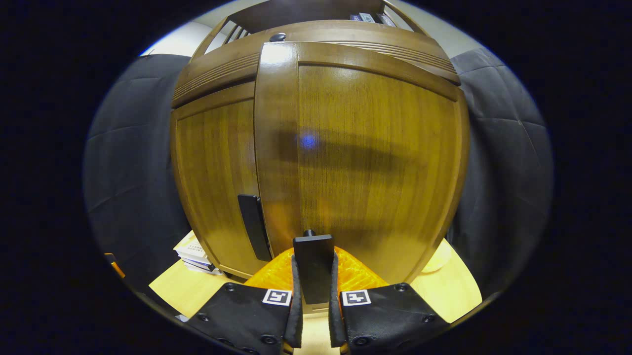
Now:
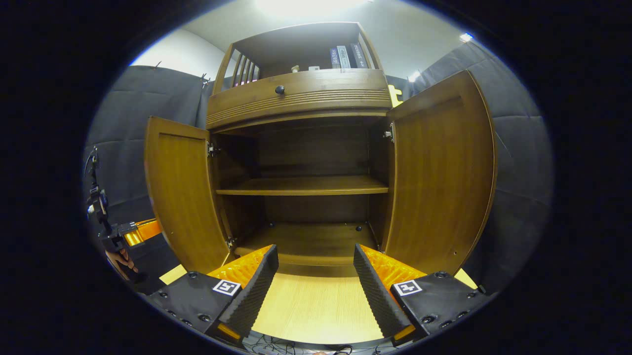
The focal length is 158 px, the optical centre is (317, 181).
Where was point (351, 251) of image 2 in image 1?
hidden
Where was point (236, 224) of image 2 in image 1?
hidden
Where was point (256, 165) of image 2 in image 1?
hidden
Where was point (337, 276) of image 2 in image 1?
hidden
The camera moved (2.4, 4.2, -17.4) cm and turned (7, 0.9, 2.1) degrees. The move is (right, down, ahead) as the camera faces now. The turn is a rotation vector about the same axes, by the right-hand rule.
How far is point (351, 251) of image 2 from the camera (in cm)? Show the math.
Match in image 1: hidden, so can't triangulate
Depth by eye ~ 52.6 cm
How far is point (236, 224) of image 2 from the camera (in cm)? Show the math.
Match in image 1: hidden, so can't triangulate
Depth by eye ~ 55.6 cm
